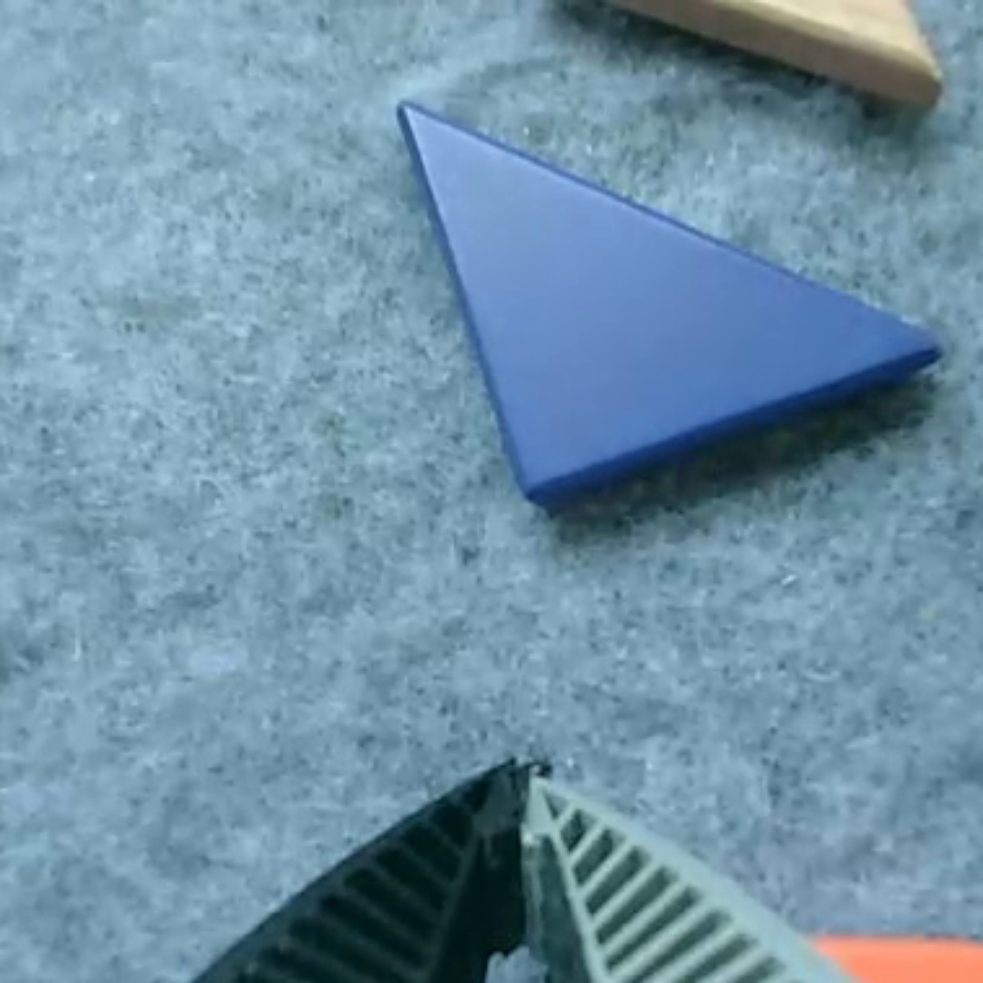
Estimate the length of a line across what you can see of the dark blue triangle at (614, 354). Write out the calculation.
Physical span ≈ 3.3 cm
Endpoints: (547, 507), (673, 220)
Span in pixels = sqrt((673 - 547)^2 + (507 - 220)^2) = 313 px
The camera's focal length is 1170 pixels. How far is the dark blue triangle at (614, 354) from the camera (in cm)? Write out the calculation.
Distance from the camera = focal length * physical span / span in pixels = 1170 * 3.3 / 313 = 12.3 cm
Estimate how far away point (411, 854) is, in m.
0.11
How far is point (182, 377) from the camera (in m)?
0.14
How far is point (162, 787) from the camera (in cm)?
13.8
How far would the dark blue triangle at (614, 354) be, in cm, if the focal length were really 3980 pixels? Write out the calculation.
Distance from the camera = focal length * physical span / span in pixels = 3980 * 3.3 / 313 = 42.0 cm
